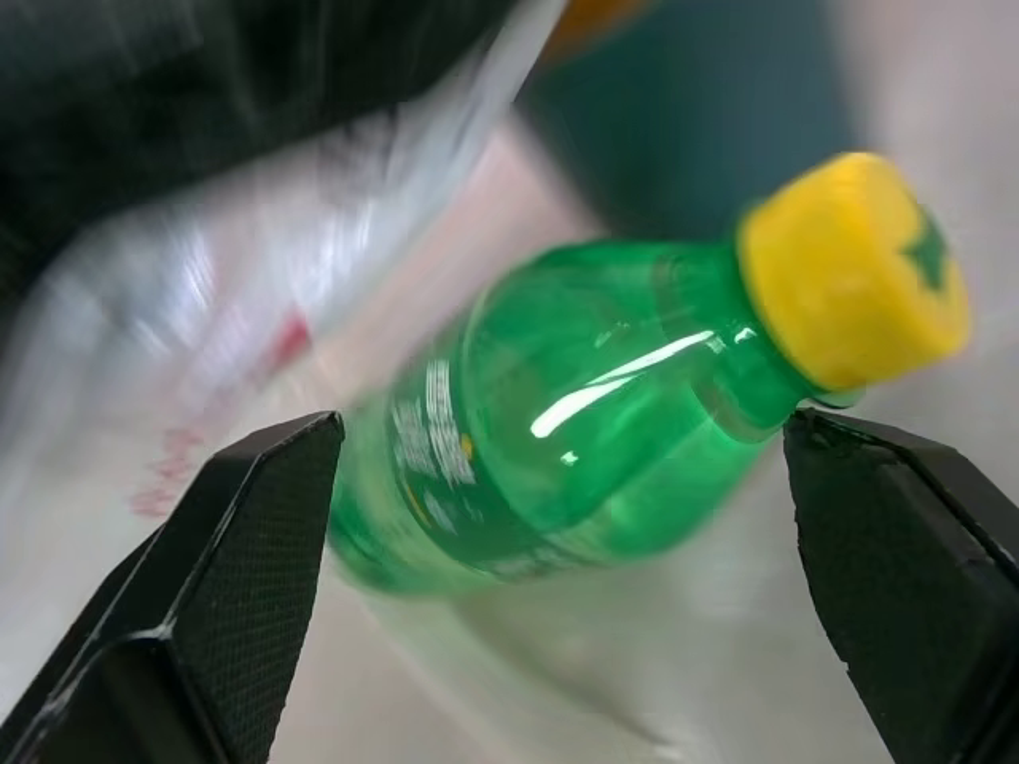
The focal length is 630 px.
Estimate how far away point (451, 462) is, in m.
0.107
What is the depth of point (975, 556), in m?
0.062
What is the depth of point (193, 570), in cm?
5.9
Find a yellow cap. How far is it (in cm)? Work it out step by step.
Position in the image: (851, 271)
Edge pixels: (764, 323), (938, 232)
Apparent size = √((938 − 764)² + (323 − 232)²) = 196 px
True size ≈ 2.4 cm
Distance = focal length × true size ÷ apparent size = 630 × 2.4 ÷ 196 = 7.7 cm
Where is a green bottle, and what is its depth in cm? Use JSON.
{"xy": [578, 422], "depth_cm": 9.3}
